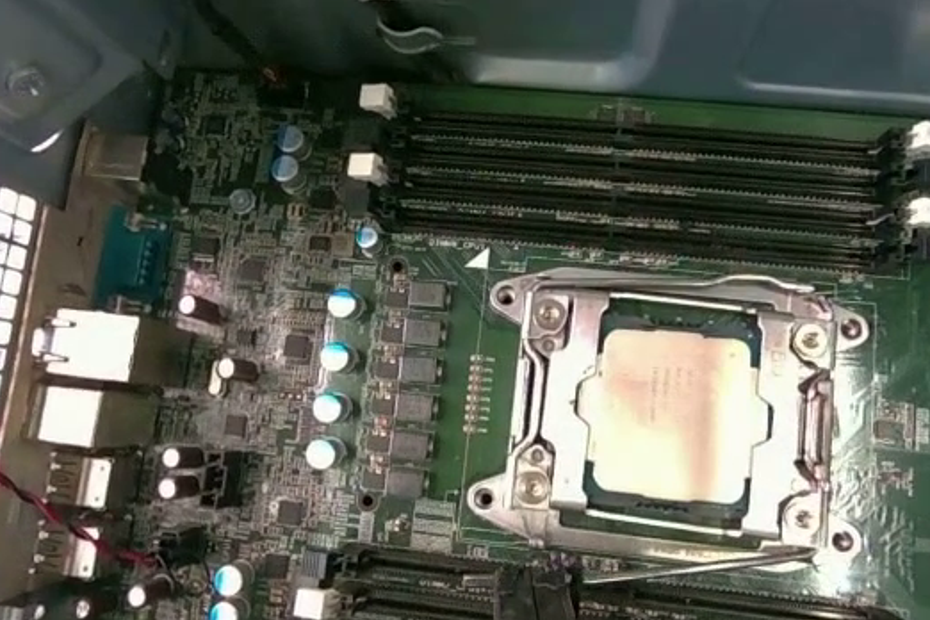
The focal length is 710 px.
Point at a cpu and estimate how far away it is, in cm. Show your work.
Position in the image: (670, 417)
Edges: (575, 409), (767, 421)
Apparent size = sqrt((767 - 575)^2 + (421 - 409)^2) = 192 px
True size ≈ 5.0 cm
Distance = focal length * true size / apparent size = 710 * 5.0 / 192 = 18.5 cm
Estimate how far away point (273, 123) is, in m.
0.217
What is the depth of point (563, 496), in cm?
18.6
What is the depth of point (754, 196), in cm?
20.0
